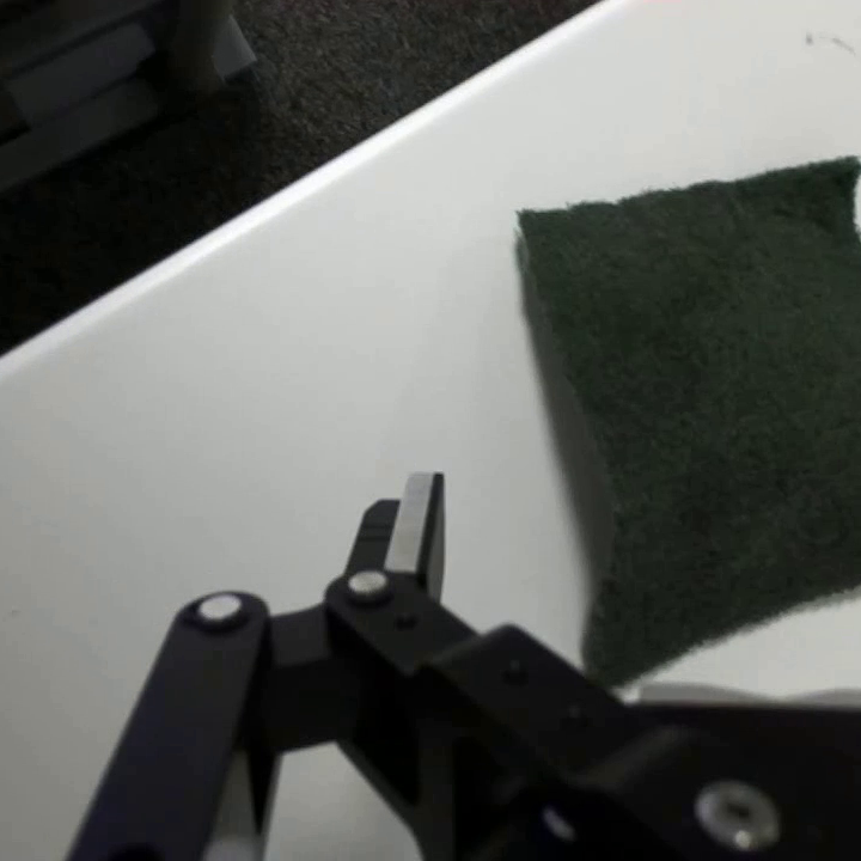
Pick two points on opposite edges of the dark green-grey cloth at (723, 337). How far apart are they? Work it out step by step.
True size ≈ 14.1 cm
Edge pixels: (700, 184), (767, 618)
Size in pixels = √((767 − 700)² + (618 − 184)²) = 439 px
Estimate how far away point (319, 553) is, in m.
0.213
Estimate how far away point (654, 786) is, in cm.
7.3
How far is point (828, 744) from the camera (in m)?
0.085
